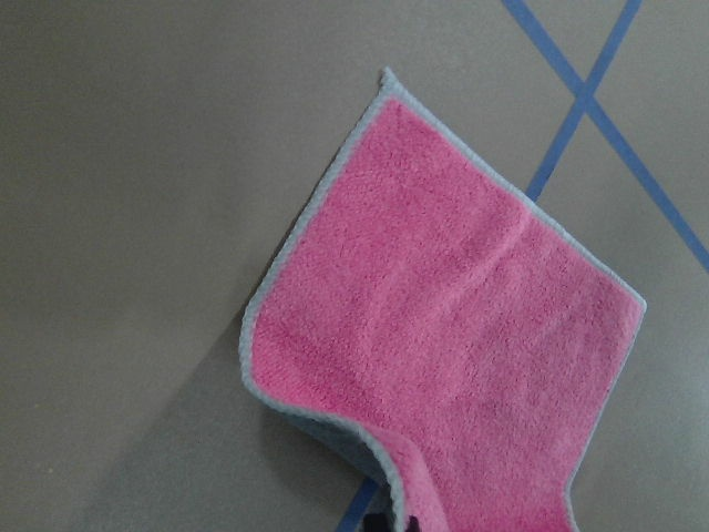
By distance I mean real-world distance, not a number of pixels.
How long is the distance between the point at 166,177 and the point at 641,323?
31.0cm

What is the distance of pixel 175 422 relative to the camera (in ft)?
0.675

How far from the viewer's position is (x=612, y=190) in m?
0.311

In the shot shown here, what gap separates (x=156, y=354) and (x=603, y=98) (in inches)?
10.77

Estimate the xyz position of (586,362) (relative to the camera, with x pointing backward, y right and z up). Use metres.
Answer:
(-0.323, 0.146, -0.060)

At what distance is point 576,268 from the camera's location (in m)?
0.304

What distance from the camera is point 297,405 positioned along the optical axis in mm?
227

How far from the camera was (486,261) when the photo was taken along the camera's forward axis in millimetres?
266

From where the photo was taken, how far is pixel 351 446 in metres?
0.216

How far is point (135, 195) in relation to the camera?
0.188 m

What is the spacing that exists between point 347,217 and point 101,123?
10.2 centimetres

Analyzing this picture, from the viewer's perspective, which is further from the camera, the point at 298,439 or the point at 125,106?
the point at 298,439

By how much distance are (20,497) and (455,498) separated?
0.671ft

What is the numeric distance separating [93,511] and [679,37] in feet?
1.329

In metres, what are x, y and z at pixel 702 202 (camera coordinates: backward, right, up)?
(-0.357, 0.243, 0.046)

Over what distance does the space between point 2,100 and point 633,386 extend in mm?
379

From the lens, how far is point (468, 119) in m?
0.253

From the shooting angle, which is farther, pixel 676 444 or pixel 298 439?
pixel 676 444

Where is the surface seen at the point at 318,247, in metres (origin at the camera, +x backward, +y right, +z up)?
(-0.223, -0.016, 0.009)

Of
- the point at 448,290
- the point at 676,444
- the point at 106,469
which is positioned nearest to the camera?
the point at 106,469

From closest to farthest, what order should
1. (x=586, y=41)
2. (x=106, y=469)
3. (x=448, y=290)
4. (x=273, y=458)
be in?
(x=106, y=469), (x=273, y=458), (x=448, y=290), (x=586, y=41)

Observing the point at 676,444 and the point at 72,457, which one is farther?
the point at 676,444

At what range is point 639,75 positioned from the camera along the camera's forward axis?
1.009ft
